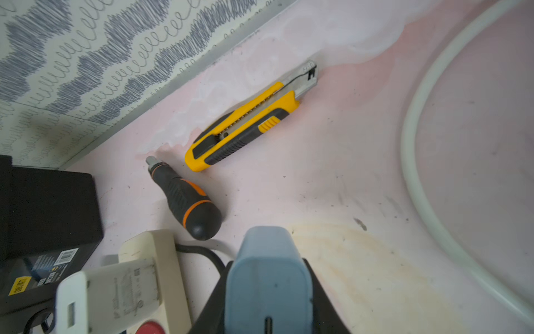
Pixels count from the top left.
For the log: distance between the screwdriver at <193, 209> and the box cutter at <251, 120>, in centimeters?
9.1
Quick one: is the box cutter at <251, 120> under 8 cm wide? Reply YES or NO.
YES
How far off is the box cutter at <251, 120> from whoever took this picture, in centimeters?
16.4
How far does the screwdriver at <193, 209> lie from the point of view of this shot, in centimeters?
16.9
How much length does the box cutter at <251, 120> have, in centimeters?
15.2
